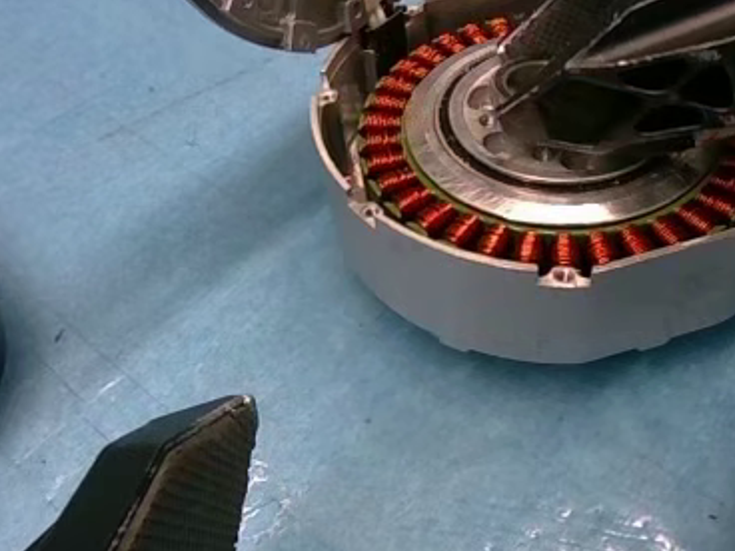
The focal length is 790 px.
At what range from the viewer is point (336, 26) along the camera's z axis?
158 millimetres

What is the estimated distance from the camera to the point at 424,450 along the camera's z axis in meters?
0.138

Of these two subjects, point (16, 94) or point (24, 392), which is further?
point (16, 94)

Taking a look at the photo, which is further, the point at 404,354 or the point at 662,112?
the point at 404,354

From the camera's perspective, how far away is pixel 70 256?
179 millimetres

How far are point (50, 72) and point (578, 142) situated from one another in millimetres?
155

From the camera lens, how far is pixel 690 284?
0.404 ft

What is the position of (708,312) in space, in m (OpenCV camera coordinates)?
(0.059, 0.006, 0.131)

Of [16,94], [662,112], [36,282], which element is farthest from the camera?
[16,94]

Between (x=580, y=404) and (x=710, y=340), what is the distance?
0.029 meters

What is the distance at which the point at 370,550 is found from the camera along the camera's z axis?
128mm

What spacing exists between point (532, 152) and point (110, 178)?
0.105 metres

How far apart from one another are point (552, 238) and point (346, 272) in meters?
0.052

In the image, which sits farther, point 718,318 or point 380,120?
point 380,120

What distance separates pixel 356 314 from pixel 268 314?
18 millimetres

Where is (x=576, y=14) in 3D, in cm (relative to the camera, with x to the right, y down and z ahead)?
(3.6, -4.5, 13.5)

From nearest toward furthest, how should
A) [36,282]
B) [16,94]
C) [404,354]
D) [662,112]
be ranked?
[662,112], [404,354], [36,282], [16,94]

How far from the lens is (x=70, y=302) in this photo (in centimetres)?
17.0

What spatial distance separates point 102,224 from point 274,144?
0.145 feet

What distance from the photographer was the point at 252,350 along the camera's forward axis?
0.158 metres

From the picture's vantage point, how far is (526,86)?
0.459 ft

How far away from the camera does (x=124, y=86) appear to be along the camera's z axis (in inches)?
8.57

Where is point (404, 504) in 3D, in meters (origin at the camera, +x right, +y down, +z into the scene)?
(0.006, 0.039, 0.132)
